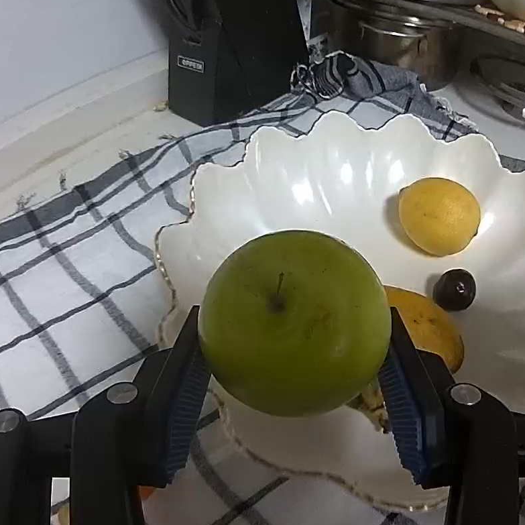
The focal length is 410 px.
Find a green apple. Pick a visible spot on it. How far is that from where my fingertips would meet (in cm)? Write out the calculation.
Where the fingertips would meet: at (292, 319), depth ≈ 13.1 cm
Green apple: at (296, 314), depth ≈ 8.7 cm
Forward = object depth - fingertip depth = 8.7 - 13.1 = -4.4 cm
Right of the fingertips ≈ 0.1 cm
Down from the fingertips ≈ -1.3 cm
Distance = sqrt(forward^2 + right^2 + down^2) = sqrt((-4.4)^2 + 0.1^2 + (-1.3)^2) = 4.6 cm
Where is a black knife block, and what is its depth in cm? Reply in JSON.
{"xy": [247, 47], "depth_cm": 40.5}
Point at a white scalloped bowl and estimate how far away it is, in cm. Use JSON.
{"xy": [336, 181], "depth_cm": 32.6}
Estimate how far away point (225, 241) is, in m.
0.271
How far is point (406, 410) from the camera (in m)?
0.078
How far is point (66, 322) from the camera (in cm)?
25.5
